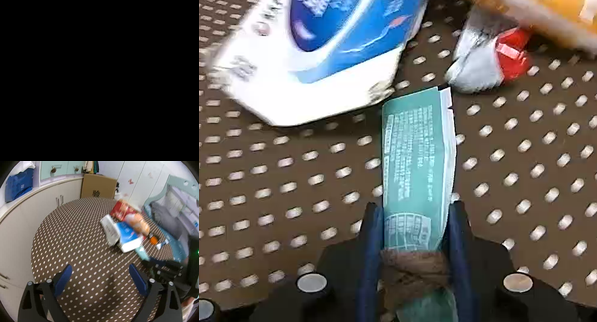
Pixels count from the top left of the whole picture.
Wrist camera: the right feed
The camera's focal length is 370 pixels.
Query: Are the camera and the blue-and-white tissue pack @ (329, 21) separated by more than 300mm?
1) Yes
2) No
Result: 2
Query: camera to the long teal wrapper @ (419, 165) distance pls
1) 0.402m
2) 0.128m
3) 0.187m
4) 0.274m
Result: 2
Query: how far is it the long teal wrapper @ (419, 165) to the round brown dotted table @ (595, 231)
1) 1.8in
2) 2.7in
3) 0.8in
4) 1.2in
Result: 2
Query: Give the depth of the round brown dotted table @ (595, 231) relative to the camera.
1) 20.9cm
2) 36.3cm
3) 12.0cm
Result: 3
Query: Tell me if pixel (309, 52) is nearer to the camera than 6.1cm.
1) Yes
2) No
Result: 2
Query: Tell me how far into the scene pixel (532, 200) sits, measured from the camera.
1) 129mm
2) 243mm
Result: 1
